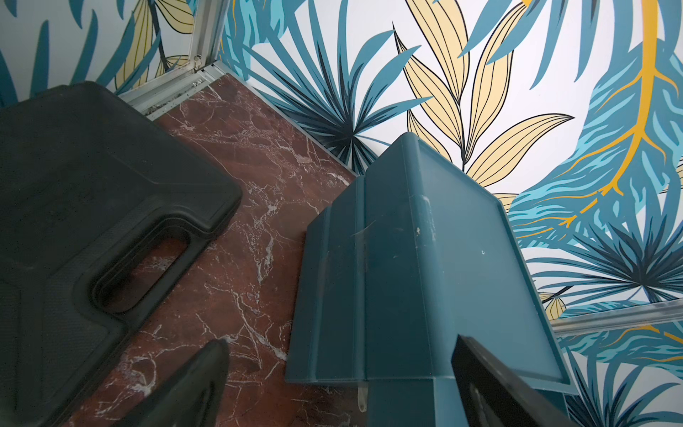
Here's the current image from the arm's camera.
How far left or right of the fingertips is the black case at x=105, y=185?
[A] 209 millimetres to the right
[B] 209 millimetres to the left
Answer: B
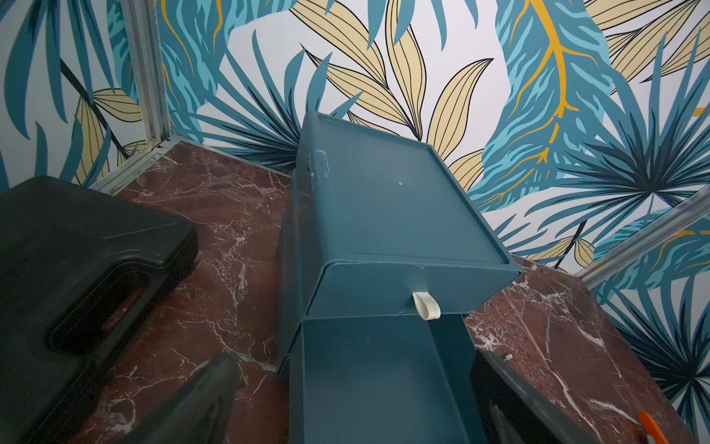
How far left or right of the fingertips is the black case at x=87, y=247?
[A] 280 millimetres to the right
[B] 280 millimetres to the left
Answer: B
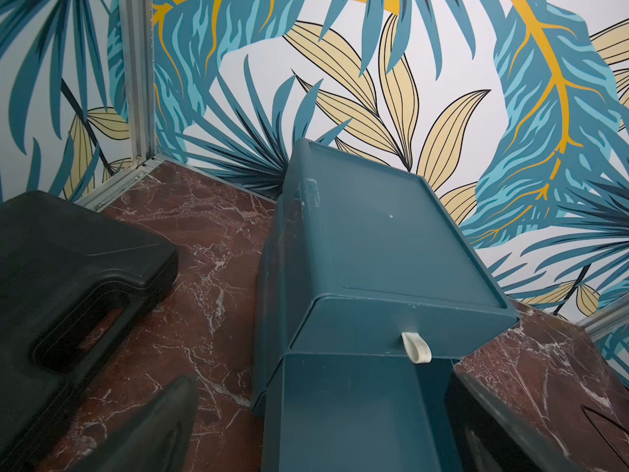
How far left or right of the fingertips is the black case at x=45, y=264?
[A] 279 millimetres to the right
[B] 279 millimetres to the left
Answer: B
